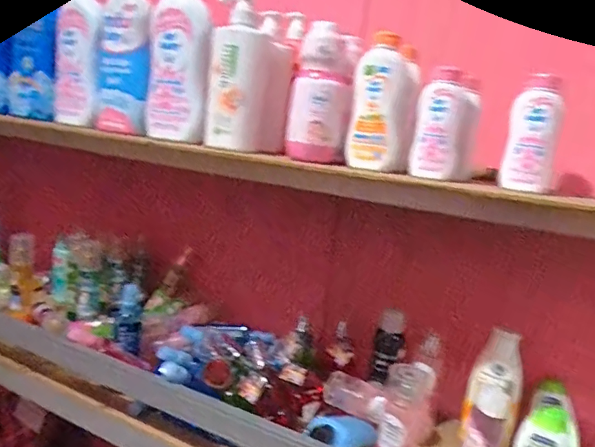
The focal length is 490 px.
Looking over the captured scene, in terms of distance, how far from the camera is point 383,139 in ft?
1.83

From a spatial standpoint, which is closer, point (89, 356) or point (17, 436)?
point (89, 356)

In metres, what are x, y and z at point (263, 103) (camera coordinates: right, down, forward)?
(-0.046, -0.164, 0.671)

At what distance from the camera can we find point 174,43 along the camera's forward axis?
2.262ft

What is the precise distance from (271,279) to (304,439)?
0.44 m

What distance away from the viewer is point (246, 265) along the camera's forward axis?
3.090ft

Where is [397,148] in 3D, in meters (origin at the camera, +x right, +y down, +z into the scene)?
(0.116, -0.087, 0.572)

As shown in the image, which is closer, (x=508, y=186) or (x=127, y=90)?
(x=508, y=186)

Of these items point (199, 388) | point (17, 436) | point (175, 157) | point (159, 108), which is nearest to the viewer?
point (199, 388)

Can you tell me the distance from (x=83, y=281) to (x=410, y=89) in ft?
2.06

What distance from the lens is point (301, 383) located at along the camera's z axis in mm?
709

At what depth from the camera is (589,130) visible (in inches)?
32.21

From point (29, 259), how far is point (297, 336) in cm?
50.6

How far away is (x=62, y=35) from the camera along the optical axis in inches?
32.15

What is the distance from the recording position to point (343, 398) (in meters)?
0.64

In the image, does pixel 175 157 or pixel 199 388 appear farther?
pixel 175 157

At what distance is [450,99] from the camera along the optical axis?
1.759 ft

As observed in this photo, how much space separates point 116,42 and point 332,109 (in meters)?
0.37

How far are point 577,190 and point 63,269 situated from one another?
0.90m

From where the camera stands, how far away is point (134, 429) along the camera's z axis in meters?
0.65

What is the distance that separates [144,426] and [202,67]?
1.594ft

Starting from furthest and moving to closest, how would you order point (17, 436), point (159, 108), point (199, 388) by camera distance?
point (17, 436) > point (159, 108) > point (199, 388)

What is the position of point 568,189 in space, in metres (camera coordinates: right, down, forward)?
(0.378, -0.047, 0.684)
